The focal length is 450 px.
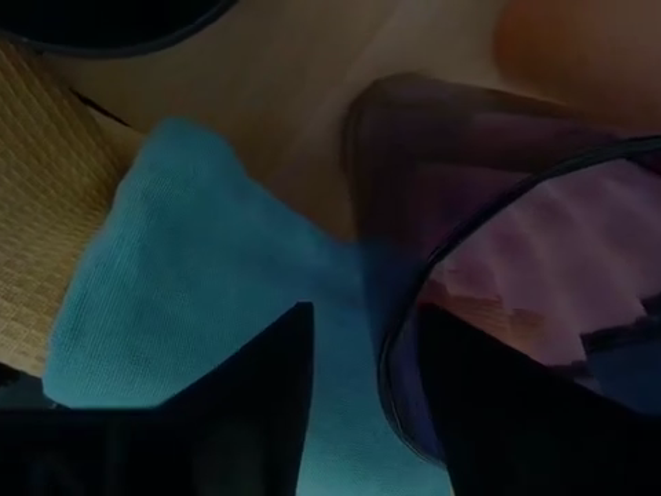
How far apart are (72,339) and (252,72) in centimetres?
15.7

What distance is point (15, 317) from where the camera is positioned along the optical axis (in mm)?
103

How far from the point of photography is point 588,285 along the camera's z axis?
13.4 cm

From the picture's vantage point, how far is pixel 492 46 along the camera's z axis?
230mm

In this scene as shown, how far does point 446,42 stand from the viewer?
8.84 inches

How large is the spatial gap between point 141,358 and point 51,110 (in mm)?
82

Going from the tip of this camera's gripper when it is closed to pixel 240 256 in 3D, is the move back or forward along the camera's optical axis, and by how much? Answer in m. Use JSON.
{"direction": "forward", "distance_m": 0.026}

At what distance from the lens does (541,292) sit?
5.47 inches

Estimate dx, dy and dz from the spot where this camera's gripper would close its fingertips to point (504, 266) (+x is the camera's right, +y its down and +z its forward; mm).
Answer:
(45, -14, 31)

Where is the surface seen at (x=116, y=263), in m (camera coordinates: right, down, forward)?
(-0.056, 0.004, 0.115)

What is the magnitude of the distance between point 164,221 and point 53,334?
1.54 inches

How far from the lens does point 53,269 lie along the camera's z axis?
11.3cm

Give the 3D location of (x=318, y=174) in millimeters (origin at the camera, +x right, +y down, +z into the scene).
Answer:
(-6, -40, 246)

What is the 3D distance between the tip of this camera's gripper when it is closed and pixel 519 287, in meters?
0.059

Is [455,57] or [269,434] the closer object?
[269,434]

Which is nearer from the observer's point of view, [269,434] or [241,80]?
[269,434]

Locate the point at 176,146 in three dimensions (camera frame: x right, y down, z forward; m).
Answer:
(-0.045, -0.029, 0.130)

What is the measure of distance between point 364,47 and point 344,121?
0.121 feet

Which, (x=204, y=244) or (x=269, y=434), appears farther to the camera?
(x=204, y=244)

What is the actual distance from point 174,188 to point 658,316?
14.3cm

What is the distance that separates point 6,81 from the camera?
0.124 metres

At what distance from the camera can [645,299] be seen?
12.8cm

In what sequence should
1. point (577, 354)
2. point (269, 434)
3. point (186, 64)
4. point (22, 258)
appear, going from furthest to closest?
point (186, 64) → point (577, 354) → point (22, 258) → point (269, 434)

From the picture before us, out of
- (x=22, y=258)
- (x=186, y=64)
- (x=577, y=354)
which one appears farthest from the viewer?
(x=186, y=64)

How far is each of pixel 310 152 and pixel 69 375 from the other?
16.4 cm

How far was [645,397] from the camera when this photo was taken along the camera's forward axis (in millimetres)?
120

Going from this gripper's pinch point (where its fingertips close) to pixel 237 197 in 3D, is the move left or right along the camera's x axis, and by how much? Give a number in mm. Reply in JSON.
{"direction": "left", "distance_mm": 39}
